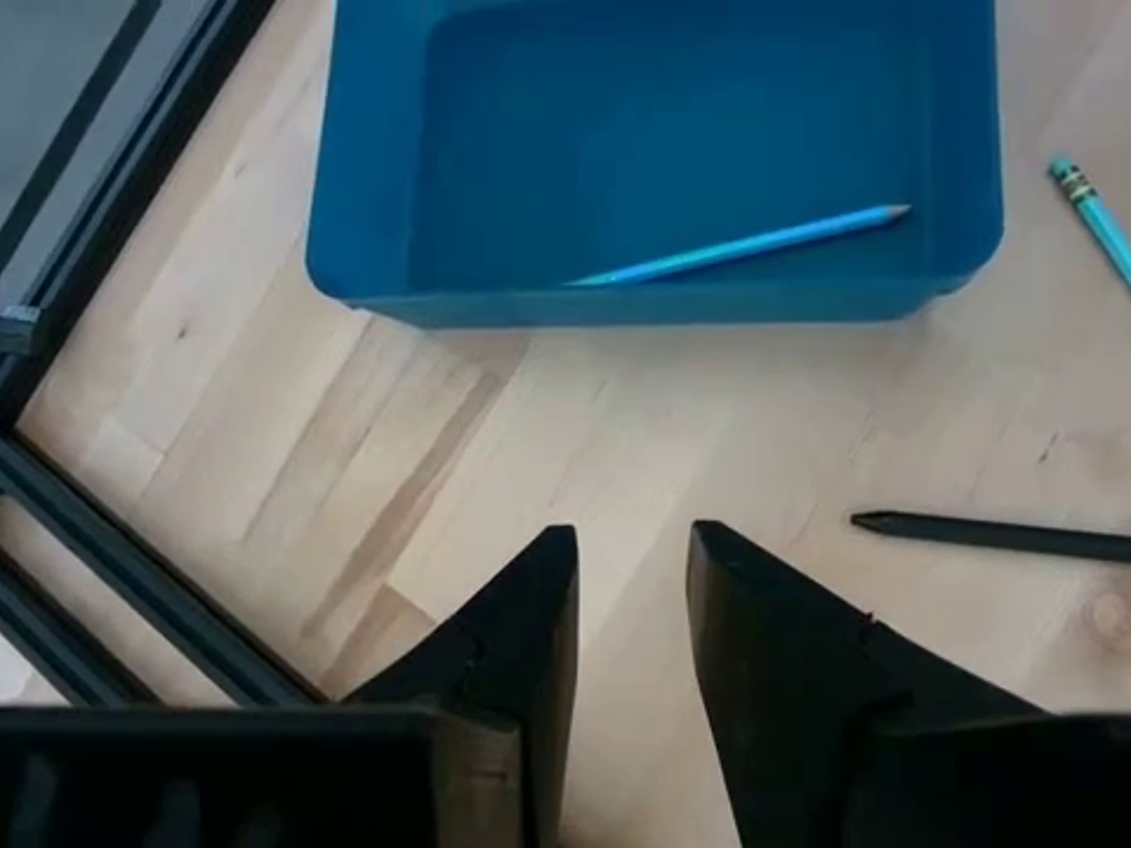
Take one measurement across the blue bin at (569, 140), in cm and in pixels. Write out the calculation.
True size ≈ 25.9 cm
Opposite edges: (319, 163), (1000, 163)
Size in the image = 1000 - 319 = 681 px
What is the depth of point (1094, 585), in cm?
27.5
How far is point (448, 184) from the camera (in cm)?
37.7
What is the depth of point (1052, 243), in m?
0.30
